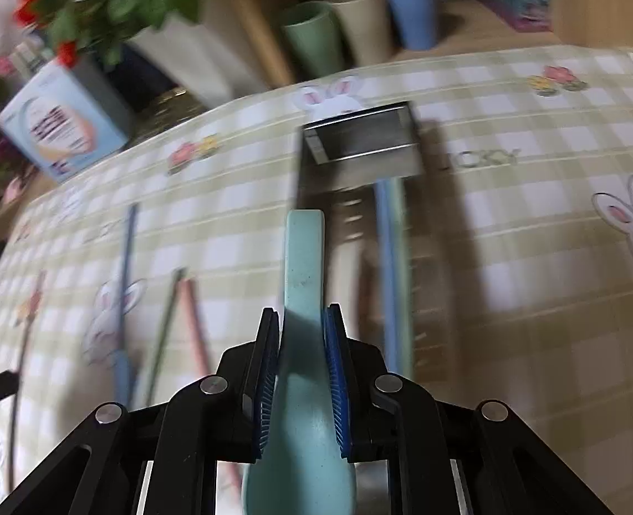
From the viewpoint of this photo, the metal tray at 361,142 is 0.282 meters away.
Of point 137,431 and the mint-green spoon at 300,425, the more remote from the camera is the mint-green spoon at 300,425.
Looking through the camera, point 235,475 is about 0.182 meters away.
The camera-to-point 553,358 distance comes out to 0.157 meters.
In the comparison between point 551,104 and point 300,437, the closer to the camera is point 300,437.
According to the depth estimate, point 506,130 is 0.254 meters from the camera.
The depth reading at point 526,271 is 0.189 meters.
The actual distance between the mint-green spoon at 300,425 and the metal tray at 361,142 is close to 0.243 meters.
